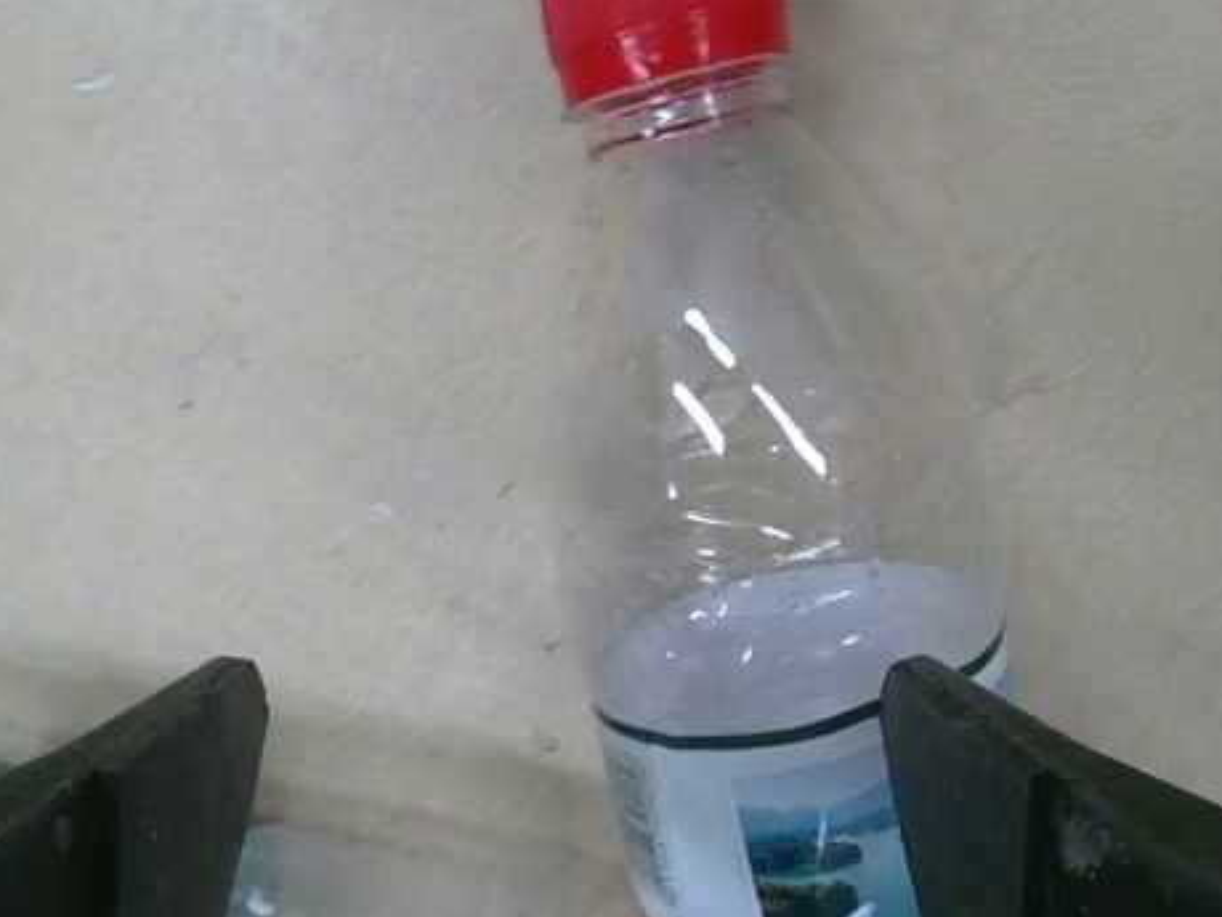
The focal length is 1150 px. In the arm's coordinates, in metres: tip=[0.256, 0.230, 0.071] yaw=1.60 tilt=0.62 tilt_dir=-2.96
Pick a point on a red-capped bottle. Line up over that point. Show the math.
Red-capped bottle: at (777, 572)
Where the gripper would land: (585, 635)
Error right in the image ≈ 0.026 m
Error up in the image ≈ 0.012 m
Image right, in the arm's axes = (cos(yaw), sin(yaw)) = (cos(1.60), sin(1.60)) = (-0.029, 1.000)
Image up, in the arm's axes = (-sin(yaw), cos(yaw)) = (-1.000, -0.029)
Move = error right * image right + error up * image up = 0.026 * (-0.029, 1.000) + 0.012 * (-1.000, -0.029) = (-0.013, 0.026) m
Target = tip + move = (0.256, 0.230) + (-0.013, 0.026) = (0.243, 0.256) m
Distance to move = sqrt((-0.013)^2 + 0.026^2) = 0.029 m
Lined up before the move (within 0.02 m)? 0.029 >= 0.02, so no
